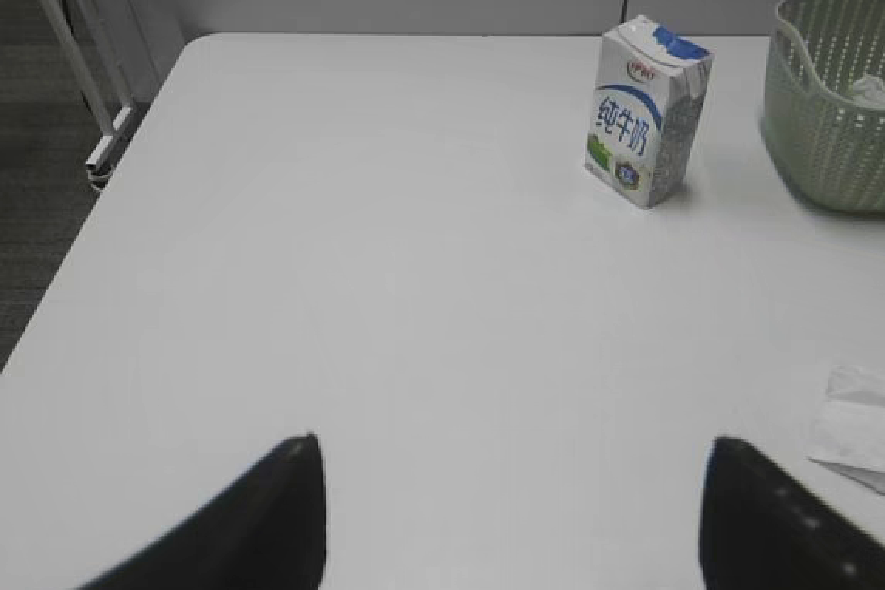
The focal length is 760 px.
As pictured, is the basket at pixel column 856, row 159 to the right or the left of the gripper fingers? right
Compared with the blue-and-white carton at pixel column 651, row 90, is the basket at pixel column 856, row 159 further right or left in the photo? right
